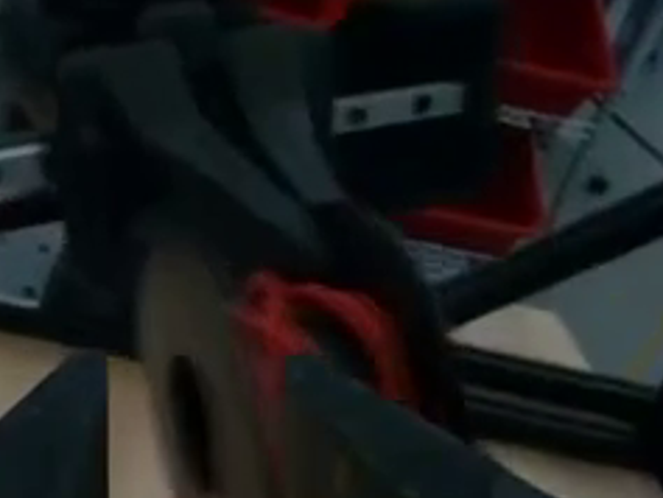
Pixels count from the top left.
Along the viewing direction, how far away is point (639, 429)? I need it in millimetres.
Roughly 611 millimetres.
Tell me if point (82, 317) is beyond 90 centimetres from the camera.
No
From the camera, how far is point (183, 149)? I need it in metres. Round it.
About 0.19 metres.
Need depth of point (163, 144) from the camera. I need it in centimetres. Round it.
19 centimetres or so.
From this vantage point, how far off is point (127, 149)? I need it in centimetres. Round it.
Maybe 20 centimetres.
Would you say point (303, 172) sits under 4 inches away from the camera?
No
